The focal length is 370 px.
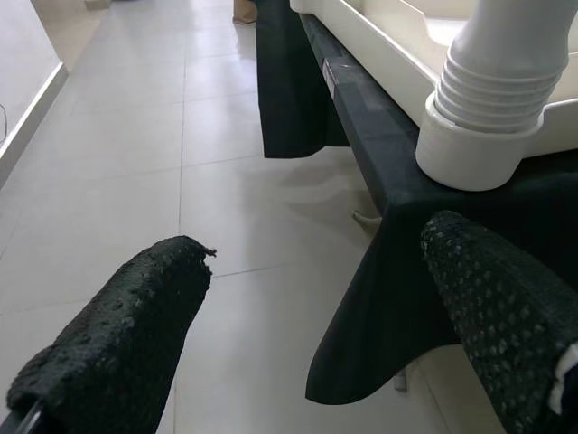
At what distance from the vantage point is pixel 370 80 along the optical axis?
35.7 centimetres

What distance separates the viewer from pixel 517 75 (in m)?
0.170

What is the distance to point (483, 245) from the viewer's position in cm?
7.9

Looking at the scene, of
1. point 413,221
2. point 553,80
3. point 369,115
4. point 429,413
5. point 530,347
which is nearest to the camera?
point 530,347

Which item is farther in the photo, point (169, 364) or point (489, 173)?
point (489, 173)

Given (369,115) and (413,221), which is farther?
(369,115)

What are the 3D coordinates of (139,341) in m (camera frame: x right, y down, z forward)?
(-0.027, 0.021, 0.064)

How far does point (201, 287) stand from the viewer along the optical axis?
0.318 feet

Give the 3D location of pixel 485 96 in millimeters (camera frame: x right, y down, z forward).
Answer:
(95, -61, 182)

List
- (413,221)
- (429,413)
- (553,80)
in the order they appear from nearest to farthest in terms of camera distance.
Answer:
(553,80), (413,221), (429,413)

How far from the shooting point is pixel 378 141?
0.276 m

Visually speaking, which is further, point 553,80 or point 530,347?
point 553,80

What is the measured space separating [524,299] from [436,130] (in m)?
0.165

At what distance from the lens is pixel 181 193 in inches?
49.86

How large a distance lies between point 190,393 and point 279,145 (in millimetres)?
641

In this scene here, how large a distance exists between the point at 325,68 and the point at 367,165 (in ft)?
0.646

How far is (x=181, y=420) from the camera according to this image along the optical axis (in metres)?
0.773

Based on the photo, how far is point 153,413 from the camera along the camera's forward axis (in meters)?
0.070

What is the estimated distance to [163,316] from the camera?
0.074m

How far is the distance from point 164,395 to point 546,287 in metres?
0.076

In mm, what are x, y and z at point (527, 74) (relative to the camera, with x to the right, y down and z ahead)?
(108, -67, 169)

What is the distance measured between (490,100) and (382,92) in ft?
0.532

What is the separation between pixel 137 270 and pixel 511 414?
76mm
